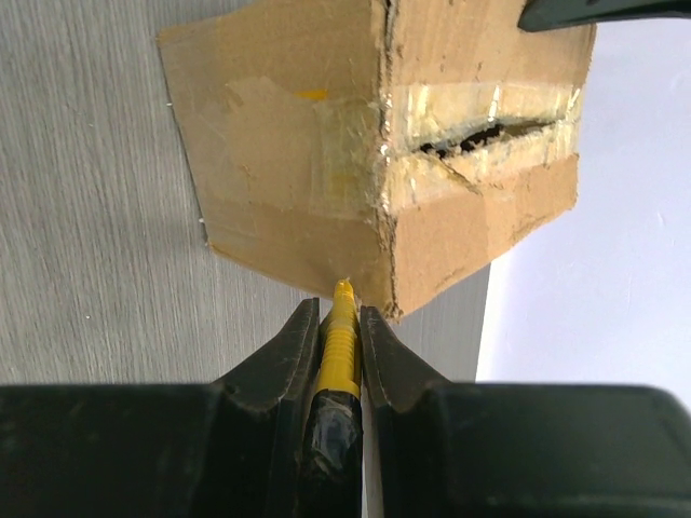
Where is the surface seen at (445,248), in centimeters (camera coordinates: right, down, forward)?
(4.9, -0.5, 21.2)

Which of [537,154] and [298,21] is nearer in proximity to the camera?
[298,21]

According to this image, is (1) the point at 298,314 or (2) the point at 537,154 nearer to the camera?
(1) the point at 298,314

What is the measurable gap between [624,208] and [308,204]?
1.852 feet

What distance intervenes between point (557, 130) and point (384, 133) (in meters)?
0.195

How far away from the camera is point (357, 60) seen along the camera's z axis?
15.4 centimetres

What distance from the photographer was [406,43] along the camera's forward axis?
0.158 meters

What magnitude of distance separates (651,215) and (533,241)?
16.2 centimetres

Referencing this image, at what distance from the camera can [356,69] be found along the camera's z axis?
0.155 metres

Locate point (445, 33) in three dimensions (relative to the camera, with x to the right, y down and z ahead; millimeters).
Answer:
(42, -96, 179)

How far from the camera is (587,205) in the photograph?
24.36 inches

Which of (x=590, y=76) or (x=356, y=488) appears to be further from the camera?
(x=590, y=76)

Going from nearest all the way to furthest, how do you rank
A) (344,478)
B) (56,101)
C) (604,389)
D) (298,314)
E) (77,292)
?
1. (604,389)
2. (344,478)
3. (298,314)
4. (56,101)
5. (77,292)

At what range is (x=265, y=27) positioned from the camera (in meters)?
0.180

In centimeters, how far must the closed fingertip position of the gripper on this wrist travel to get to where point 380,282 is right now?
4.0

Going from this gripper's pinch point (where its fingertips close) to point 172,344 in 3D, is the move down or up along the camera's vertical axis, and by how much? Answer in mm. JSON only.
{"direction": "down", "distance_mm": 46}

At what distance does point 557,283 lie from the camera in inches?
26.33

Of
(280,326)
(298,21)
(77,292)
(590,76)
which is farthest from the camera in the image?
(590,76)

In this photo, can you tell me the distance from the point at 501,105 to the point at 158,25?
0.695 feet

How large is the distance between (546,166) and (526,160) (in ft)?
0.124

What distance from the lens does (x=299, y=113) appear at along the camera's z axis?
0.601 ft

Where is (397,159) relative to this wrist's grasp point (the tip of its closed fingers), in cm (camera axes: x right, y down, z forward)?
(2.3, -5.8, 2.2)

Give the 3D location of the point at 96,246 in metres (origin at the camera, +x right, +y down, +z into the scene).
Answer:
(-0.155, -0.007, 0.259)

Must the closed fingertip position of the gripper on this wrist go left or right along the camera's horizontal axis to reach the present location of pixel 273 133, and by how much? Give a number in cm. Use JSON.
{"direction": "left", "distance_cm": 3.2}

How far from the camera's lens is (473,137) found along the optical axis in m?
0.222

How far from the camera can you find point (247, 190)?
0.786ft

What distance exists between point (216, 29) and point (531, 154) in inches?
8.00
